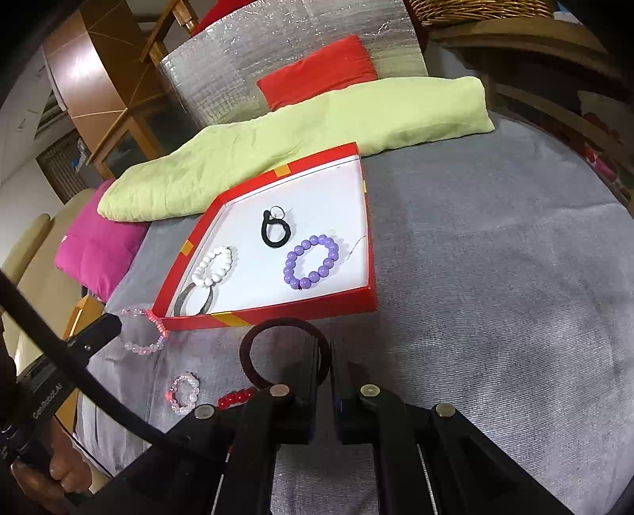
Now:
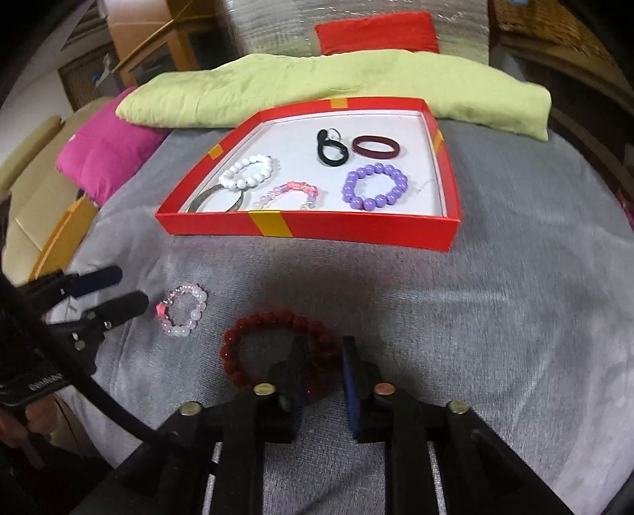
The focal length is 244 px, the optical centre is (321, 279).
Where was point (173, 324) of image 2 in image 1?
[180, 405]
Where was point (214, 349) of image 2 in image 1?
hidden
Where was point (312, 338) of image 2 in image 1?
hidden
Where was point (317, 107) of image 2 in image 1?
[265, 180]
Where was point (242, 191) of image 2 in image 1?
[210, 287]
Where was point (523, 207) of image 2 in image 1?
[463, 228]
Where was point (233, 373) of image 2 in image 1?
hidden
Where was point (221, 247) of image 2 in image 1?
[203, 339]
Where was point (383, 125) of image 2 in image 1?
[322, 183]
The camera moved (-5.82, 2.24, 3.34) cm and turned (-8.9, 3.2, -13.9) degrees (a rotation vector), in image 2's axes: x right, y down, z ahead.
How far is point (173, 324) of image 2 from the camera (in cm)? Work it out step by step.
Same point in image 1: (180, 405)
Lens distortion: too large to triangulate
Depth ≈ 15.6 cm
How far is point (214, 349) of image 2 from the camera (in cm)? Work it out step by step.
Same point in image 1: hidden, so can't triangulate
Depth ≈ 13.9 cm
